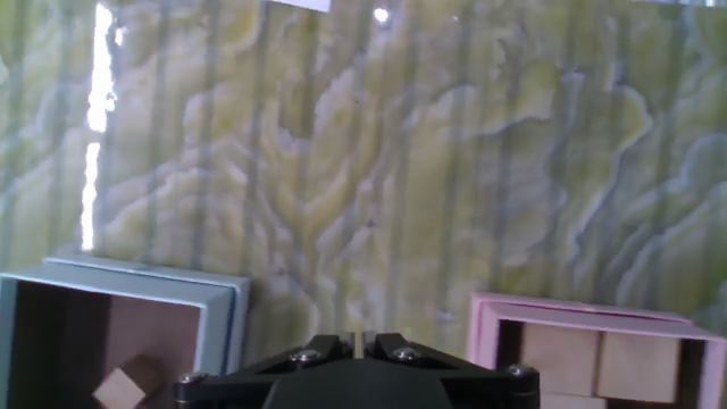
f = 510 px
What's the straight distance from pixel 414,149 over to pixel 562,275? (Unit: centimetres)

15.3

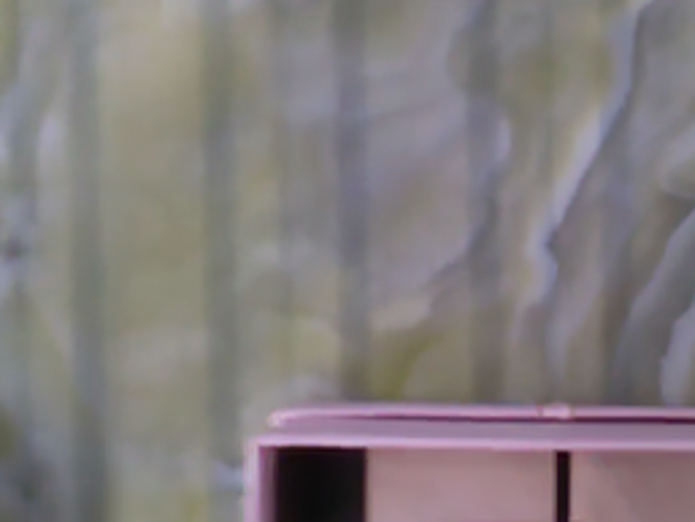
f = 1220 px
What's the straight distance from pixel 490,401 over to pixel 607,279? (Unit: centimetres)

5.5

